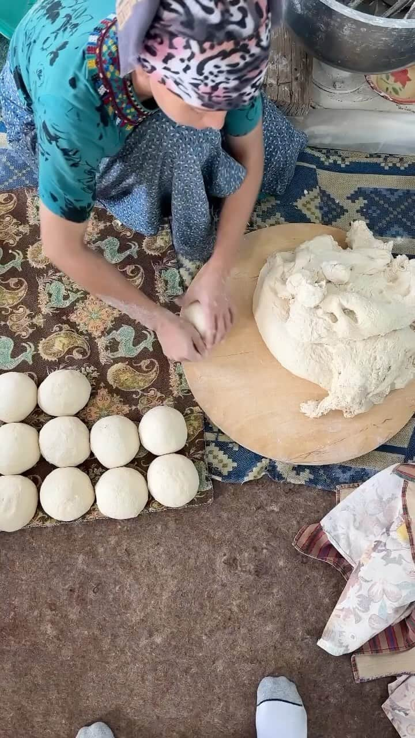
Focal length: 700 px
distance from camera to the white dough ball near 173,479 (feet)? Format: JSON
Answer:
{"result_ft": 4.6}
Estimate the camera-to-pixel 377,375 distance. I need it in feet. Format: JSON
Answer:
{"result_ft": 4.4}
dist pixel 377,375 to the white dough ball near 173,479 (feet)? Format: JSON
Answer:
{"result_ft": 1.5}
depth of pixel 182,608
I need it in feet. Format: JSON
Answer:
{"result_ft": 4.7}
